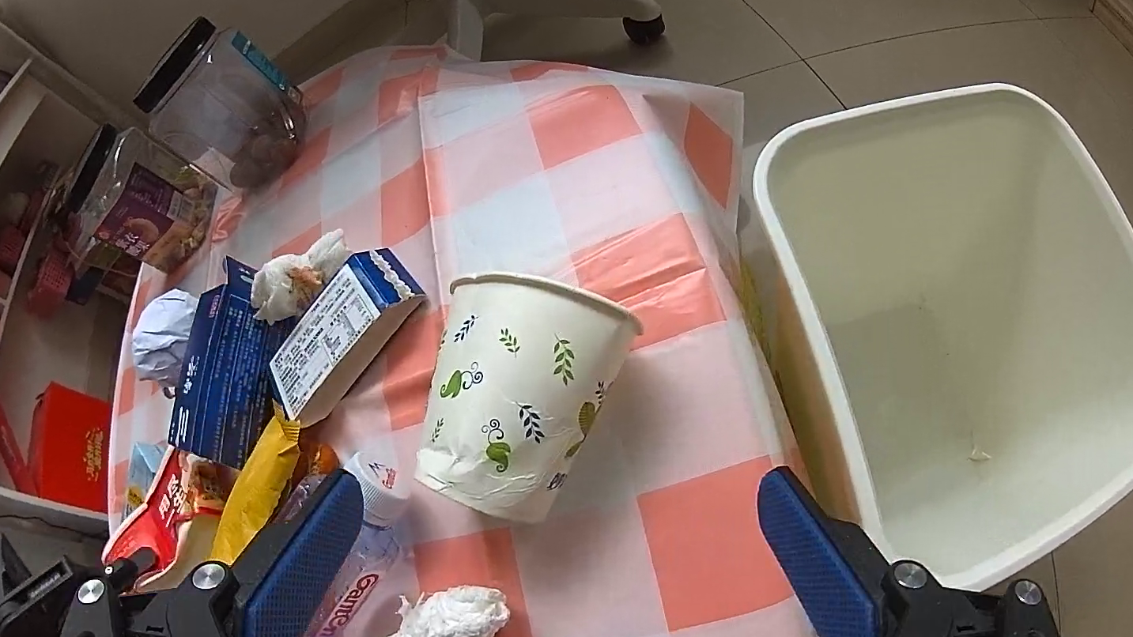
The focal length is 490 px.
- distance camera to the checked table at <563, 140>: 10in
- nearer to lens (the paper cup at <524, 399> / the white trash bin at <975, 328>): the paper cup
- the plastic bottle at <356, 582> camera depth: 7in
